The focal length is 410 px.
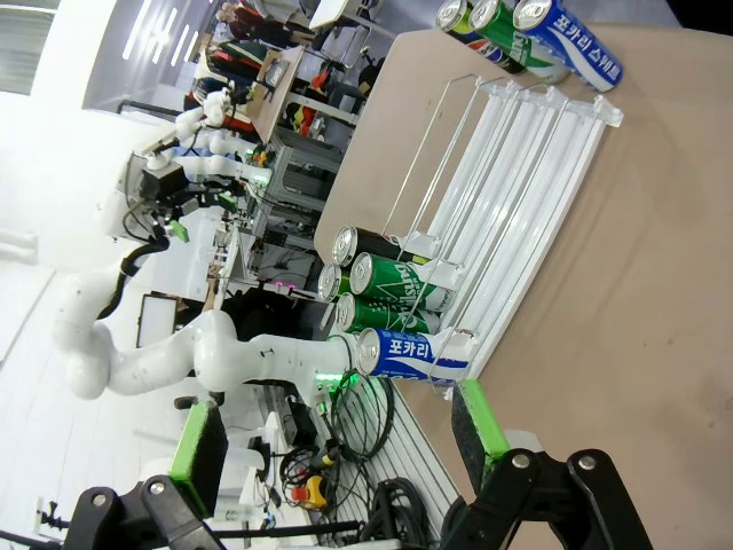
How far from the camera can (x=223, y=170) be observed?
2377mm

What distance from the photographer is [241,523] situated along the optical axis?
1.340 m

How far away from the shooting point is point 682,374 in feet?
0.891

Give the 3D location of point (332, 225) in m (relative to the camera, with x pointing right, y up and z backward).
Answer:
(-0.083, 0.138, -0.987)

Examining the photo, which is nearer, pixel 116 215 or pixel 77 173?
pixel 116 215

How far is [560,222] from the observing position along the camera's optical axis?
16.44 inches

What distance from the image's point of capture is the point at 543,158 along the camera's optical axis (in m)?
0.447

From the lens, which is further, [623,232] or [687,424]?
[623,232]

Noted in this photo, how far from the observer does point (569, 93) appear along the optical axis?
429 millimetres

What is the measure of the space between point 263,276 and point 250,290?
0.562 ft

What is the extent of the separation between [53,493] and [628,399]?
9.668ft

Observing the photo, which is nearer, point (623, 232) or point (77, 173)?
point (623, 232)

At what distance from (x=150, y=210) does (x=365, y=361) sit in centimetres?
44.7

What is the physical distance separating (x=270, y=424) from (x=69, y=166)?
3538mm

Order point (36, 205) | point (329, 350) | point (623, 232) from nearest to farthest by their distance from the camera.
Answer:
point (623, 232), point (329, 350), point (36, 205)

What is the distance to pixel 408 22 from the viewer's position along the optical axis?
298.7 centimetres

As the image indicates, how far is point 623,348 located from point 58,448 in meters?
3.175

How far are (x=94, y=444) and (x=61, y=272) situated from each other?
2103 millimetres

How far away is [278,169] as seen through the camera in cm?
237.8

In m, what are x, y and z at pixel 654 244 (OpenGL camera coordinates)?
(0.263, 0.035, -0.317)

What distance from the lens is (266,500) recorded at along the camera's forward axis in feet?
3.976

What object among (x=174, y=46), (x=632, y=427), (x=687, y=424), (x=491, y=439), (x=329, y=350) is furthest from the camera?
(x=174, y=46)

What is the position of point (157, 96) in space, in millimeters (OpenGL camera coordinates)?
(-3438, 3052, -5752)
